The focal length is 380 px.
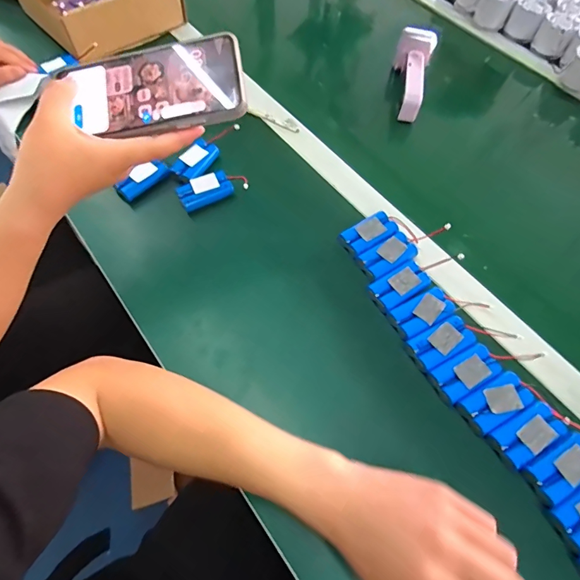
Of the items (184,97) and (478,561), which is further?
(184,97)

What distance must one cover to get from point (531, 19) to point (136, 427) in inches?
34.52

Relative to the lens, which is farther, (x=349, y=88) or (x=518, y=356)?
(x=349, y=88)

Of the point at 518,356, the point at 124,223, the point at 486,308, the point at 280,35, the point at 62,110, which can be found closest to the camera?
the point at 62,110

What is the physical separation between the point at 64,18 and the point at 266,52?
836mm

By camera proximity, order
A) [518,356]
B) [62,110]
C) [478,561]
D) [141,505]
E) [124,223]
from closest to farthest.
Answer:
[478,561] → [62,110] → [518,356] → [124,223] → [141,505]

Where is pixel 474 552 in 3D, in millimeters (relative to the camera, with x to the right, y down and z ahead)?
(112, 160, 234)

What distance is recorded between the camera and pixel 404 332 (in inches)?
15.81

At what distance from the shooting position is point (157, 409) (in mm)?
322

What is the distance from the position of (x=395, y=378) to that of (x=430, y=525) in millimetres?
183

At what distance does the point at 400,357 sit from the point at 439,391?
0.180ft

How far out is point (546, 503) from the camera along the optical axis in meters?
0.334

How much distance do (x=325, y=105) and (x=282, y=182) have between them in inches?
40.22

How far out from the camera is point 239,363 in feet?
1.302

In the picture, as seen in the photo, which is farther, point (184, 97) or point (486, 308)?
point (486, 308)

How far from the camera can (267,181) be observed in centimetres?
52.2

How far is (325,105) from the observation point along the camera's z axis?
138.4 centimetres

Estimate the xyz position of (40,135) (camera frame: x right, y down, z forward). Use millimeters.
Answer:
(-191, -118, 294)

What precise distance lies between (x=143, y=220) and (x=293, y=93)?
3.505 feet

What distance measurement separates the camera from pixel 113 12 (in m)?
0.596

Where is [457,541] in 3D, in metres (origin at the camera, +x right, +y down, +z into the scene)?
(0.103, 0.154, 0.236)

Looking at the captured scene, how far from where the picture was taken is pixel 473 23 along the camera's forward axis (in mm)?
723

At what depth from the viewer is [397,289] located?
0.421 metres
